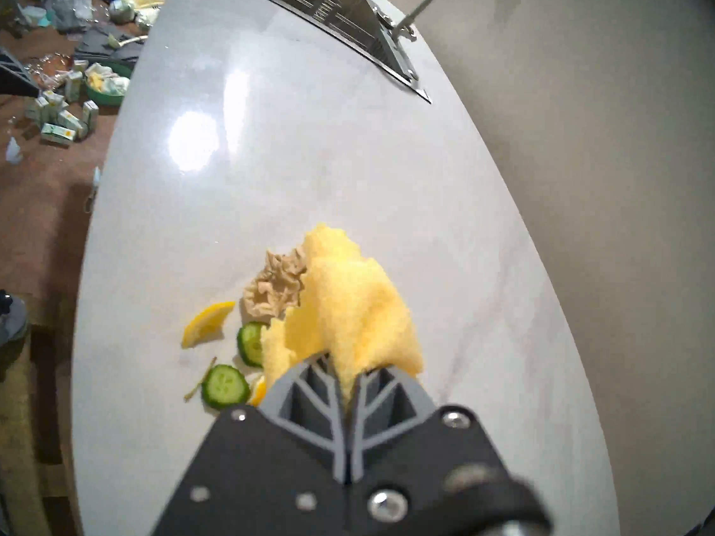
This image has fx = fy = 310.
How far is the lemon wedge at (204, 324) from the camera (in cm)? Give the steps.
Actual size: about 3.8 cm
Endpoints: (181, 342), (235, 302)
Size in pixels = sqrt((235 - 181)^2 + (342 - 302)^2) = 67 px
Depth = focal length * actual size / size in pixels = 310 * 3.8 / 67 = 17.6 cm
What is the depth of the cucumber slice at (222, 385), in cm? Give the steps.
Actual size: about 2.4 cm
Endpoints: (202, 391), (245, 380)
Size in pixels = sqrt((245 - 202)^2 + (391 - 380)^2) = 44 px
Depth = focal length * actual size / size in pixels = 310 * 2.4 / 44 = 16.9 cm
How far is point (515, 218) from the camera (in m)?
0.721
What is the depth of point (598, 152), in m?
0.727
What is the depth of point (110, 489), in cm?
11.7
